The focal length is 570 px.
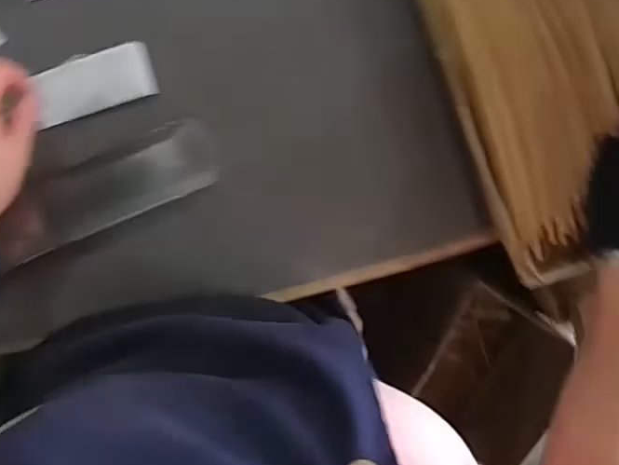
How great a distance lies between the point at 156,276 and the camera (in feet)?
1.43

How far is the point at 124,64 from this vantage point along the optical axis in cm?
40.0

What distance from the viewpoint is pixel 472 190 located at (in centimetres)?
48.3

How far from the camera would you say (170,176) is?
42.4 cm

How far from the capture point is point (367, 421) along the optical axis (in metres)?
0.26

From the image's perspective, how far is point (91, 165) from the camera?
41.4cm

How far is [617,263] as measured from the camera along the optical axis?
0.38 meters

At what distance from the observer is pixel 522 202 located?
1.450 feet
